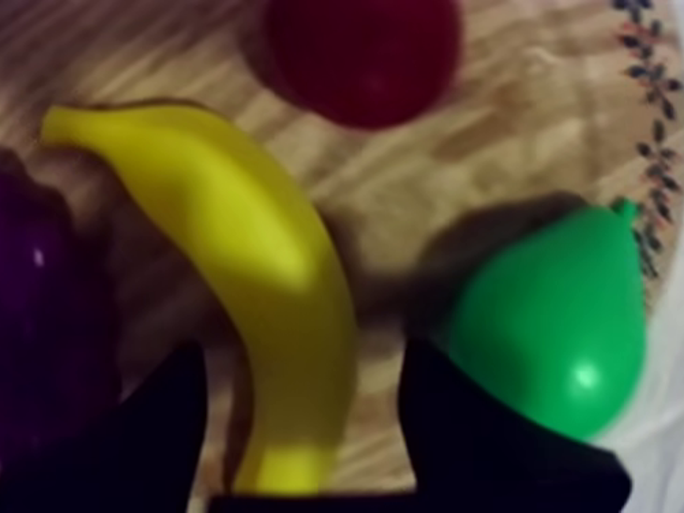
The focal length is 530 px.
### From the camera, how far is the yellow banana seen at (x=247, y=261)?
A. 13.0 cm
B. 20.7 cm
A

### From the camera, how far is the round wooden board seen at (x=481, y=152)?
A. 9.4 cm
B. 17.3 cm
B

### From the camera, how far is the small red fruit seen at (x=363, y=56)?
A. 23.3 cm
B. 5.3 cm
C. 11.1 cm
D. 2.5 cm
C

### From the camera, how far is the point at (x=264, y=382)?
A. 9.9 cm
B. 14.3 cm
B

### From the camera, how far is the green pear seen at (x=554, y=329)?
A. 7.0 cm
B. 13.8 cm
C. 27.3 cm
B

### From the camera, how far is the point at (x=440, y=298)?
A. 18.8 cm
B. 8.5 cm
A

